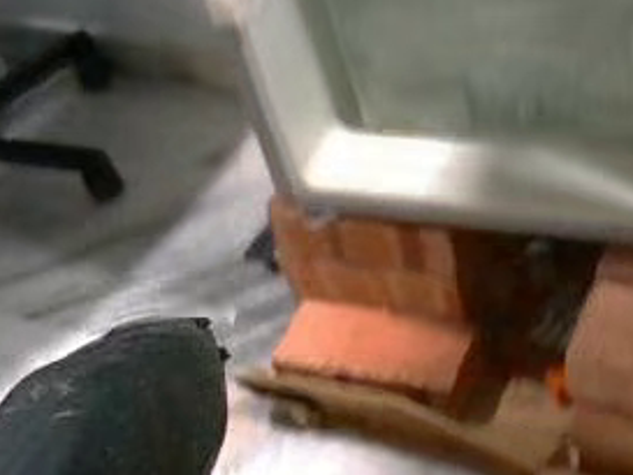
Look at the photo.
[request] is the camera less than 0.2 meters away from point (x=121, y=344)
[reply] yep
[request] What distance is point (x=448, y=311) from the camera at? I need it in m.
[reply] about 0.956 meters
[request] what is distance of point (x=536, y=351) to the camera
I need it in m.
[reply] about 0.973 meters
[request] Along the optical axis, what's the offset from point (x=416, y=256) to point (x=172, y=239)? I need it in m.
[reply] about 0.385 meters
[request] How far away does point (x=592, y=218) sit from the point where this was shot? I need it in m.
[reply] about 0.793 meters
